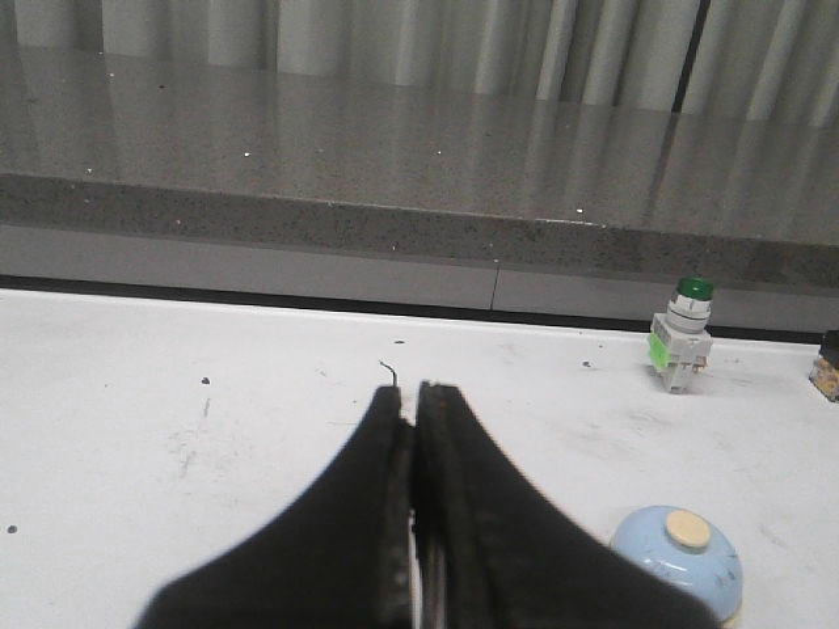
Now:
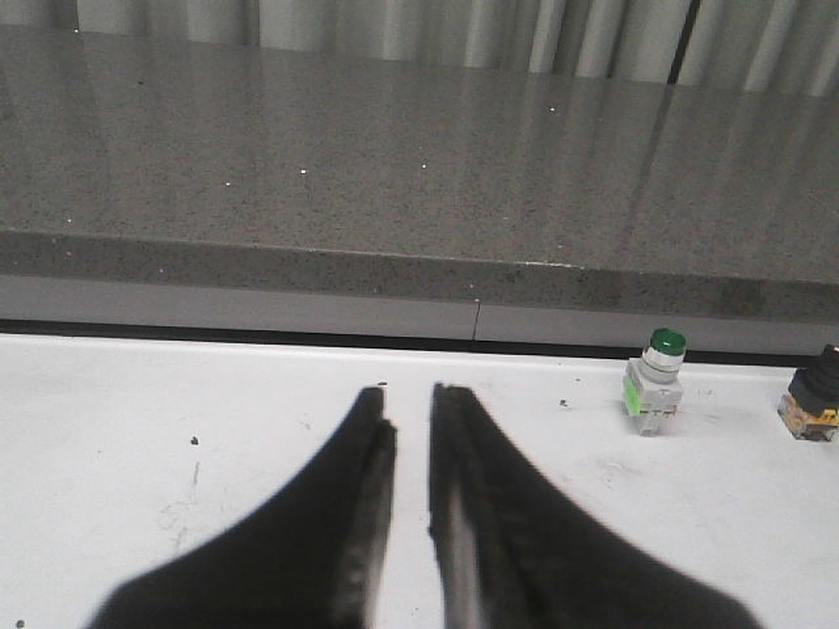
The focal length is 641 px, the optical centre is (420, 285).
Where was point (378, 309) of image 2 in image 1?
[395, 271]
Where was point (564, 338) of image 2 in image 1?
[584, 307]
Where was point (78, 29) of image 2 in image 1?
[102, 51]
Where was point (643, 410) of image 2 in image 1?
[671, 362]
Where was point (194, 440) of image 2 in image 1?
[205, 380]
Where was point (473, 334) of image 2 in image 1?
[491, 304]
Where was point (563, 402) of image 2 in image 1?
[586, 364]
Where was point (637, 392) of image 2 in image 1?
[665, 344]
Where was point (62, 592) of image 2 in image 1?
[59, 503]
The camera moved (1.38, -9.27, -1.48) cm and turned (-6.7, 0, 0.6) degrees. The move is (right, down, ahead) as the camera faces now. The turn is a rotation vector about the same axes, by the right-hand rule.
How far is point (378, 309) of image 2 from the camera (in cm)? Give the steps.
Match in image 1: (395, 271)
Lens distortion: small
With the camera's turn undone = (395, 271) rotated by (6.7, 0, -0.6) degrees = (394, 196)
Disparity in y = 196 - 309 = -113 px
Pixels from centre = 196 - 285 = -89 px
Depth = (focal length × move down - pixels from centre × move ahead) / disparity = (641 × (-9.27) - (-89) × (-1.48)) / (-113) = (-5942.07 - 131.72) / (-113) = -6073.79 / (-113) = 53.8 cm
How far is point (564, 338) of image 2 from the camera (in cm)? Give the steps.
Match in image 1: (584, 307)
Lens distortion: small
With the camera's turn undone = (584, 307) rotated by (6.7, 0, -0.6) degrees = (584, 230)
Disparity in y = 230 - 338 = -108 px
Pixels from centre = 230 - 285 = -55 px
Depth = (focal length × move down - pixels from centre × move ahead) / disparity = (641 × (-9.27) - (-55) × (-1.48)) / (-108) = (-5942.07 - 81.4) / (-108) = -6023.47 / (-108) = 55.8 cm
